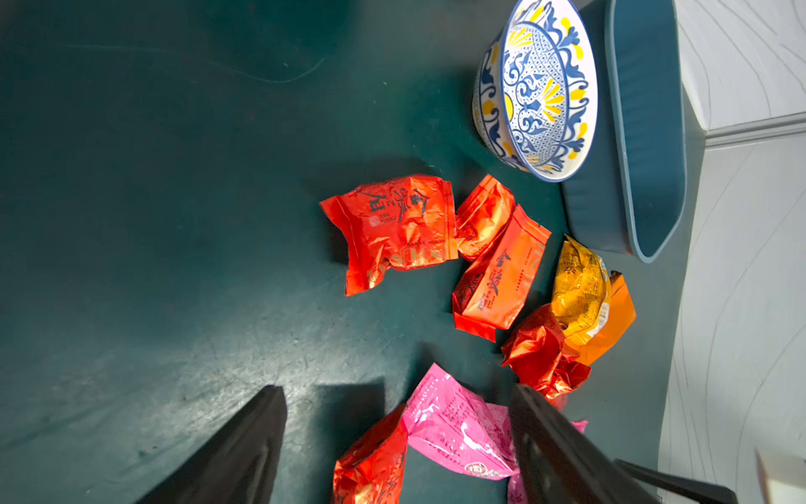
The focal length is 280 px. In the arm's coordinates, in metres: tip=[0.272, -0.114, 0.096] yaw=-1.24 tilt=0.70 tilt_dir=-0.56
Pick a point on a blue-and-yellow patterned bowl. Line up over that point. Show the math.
Blue-and-yellow patterned bowl: at (535, 98)
Going straight down, the gripper lands at: (318, 329)
Gap right in the picture: about 0.185 m
Gap up in the picture: about 0.161 m
Picture right, in the arm's axes = (cos(yaw), sin(yaw)) = (cos(-1.24), sin(-1.24)) = (0.325, -0.946)
Picture up, in the arm's axes = (-sin(yaw), cos(yaw)) = (0.946, 0.325)
Move = gap right * picture right + gap up * picture up = 0.185 * (0.325, -0.946) + 0.161 * (0.946, 0.325) = (0.212, -0.123) m
Target = tip + move = (0.272, -0.114) + (0.212, -0.123) = (0.484, -0.237) m
Distance to move = sqrt(0.212^2 + (-0.123)^2) = 0.245 m
Lined up before moving (within 0.02 m)? 0.245 >= 0.02, so no
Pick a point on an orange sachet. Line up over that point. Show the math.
Orange sachet: at (396, 219)
Going straight down, the gripper lands at: (318, 329)
Gap right in the picture: about 0.038 m
Gap up in the picture: about 0.061 m
Picture right, in the arm's axes = (cos(yaw), sin(yaw)) = (cos(-1.24), sin(-1.24)) = (0.325, -0.946)
Picture up, in the arm's axes = (-sin(yaw), cos(yaw)) = (0.946, 0.325)
Move = gap right * picture right + gap up * picture up = 0.038 * (0.325, -0.946) + 0.061 * (0.946, 0.325) = (0.070, -0.016) m
Target = tip + move = (0.272, -0.114) + (0.070, -0.016) = (0.342, -0.130) m
Distance to move = sqrt(0.070^2 + (-0.016)^2) = 0.072 m
Lined up before moving (within 0.02 m)? 0.072 >= 0.02, so no
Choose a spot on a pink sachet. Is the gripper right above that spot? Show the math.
Pink sachet: at (460, 431)
Going straight down, the gripper lands at: (318, 329)
Gap right in the picture: about 0.091 m
Gap up in the picture: about -0.079 m
Picture right, in the arm's axes = (cos(yaw), sin(yaw)) = (cos(-1.24), sin(-1.24)) = (0.325, -0.946)
Picture up, in the arm's axes = (-sin(yaw), cos(yaw)) = (0.946, 0.325)
Move = gap right * picture right + gap up * picture up = 0.091 * (0.325, -0.946) + (-0.079) * (0.946, 0.325) = (-0.045, -0.112) m
Target = tip + move = (0.272, -0.114) + (-0.045, -0.112) = (0.227, -0.226) m
Distance to move = sqrt((-0.045)^2 + (-0.112)^2) = 0.121 m
Lined up (within 0.02 m)? 0.121 >= 0.02, so no
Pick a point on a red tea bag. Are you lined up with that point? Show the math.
Red tea bag: at (367, 473)
Going straight down, the gripper lands at: (318, 329)
Gap right in the picture: about 0.015 m
Gap up in the picture: about -0.067 m
Picture right, in the arm's axes = (cos(yaw), sin(yaw)) = (cos(-1.24), sin(-1.24)) = (0.325, -0.946)
Picture up, in the arm's axes = (-sin(yaw), cos(yaw)) = (0.946, 0.325)
Move = gap right * picture right + gap up * picture up = 0.015 * (0.325, -0.946) + (-0.067) * (0.946, 0.325) = (-0.059, -0.036) m
Target = tip + move = (0.272, -0.114) + (-0.059, -0.036) = (0.213, -0.150) m
Distance to move = sqrt((-0.059)^2 + (-0.036)^2) = 0.069 m
Lined up (within 0.02 m)? 0.069 >= 0.02, so no
